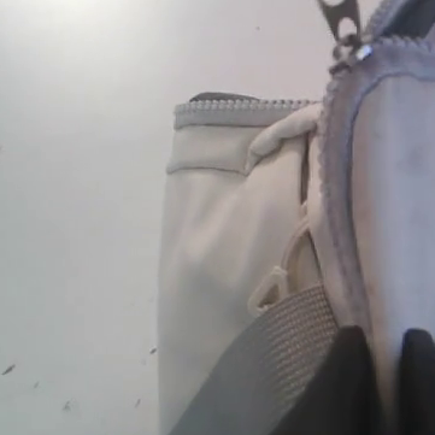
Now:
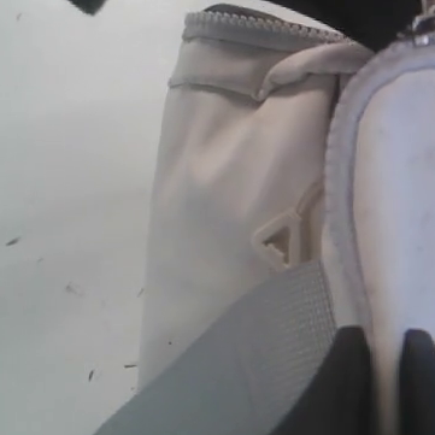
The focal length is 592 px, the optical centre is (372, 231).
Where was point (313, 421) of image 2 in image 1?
on the gripper
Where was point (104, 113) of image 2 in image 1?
[90, 231]
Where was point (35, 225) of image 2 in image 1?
[31, 351]
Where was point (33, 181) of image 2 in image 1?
[26, 307]
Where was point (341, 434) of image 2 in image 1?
on the gripper
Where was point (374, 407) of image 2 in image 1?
on the gripper
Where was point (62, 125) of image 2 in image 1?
[50, 249]
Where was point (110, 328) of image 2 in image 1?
out of view
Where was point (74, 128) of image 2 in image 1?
[62, 249]
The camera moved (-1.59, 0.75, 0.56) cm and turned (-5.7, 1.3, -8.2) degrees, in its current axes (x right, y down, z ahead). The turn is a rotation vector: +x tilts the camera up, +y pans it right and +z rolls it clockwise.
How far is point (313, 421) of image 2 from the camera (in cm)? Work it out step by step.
In image 1: it moves with the camera, so can't triangulate
Estimated depth: about 8.4 cm
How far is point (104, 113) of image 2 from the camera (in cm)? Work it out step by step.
In image 1: (90, 231)
Lens distortion: small
Corrected for the turn = (90, 231) rotated by (5.7, -1.3, 8.2) degrees = (78, 130)
Parallax in x = 78 - 104 = -26 px
Pixels from centre = 78 - 372 = -294 px
Depth = (focal length * move right - pixels from centre * move ahead) / parallax = (592 * (-1.59) - (-294) * 0.56) / (-26) = (-941.28 - (-164.64)) / (-26) = -776.64 / (-26) = 29.9 cm
